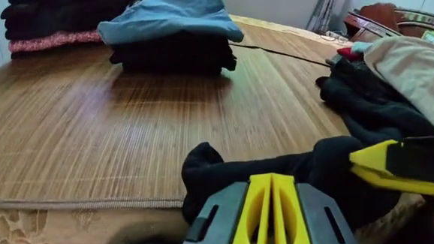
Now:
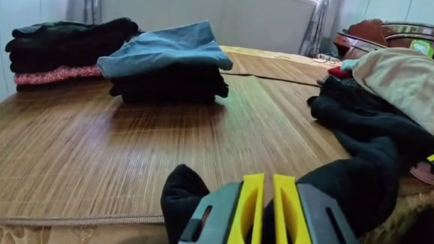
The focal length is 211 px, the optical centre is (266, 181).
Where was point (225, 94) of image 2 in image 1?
[232, 67]
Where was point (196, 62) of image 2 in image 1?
[204, 31]
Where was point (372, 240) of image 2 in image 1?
[372, 231]
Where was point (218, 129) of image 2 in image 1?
[225, 105]
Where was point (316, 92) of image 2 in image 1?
[326, 73]
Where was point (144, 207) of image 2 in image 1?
[148, 189]
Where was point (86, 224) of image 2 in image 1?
[86, 207]
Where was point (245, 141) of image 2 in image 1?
[253, 120]
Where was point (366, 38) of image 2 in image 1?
[378, 21]
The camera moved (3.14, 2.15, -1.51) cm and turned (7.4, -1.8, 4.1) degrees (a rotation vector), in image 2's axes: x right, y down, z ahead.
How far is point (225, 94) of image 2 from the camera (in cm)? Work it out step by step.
Match in image 1: (232, 67)
Lens distortion: too large to triangulate
Depth ≈ 69.7 cm
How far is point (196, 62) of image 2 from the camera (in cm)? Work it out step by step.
Match in image 1: (204, 31)
Lens distortion: too large to triangulate
Depth ≈ 57.8 cm
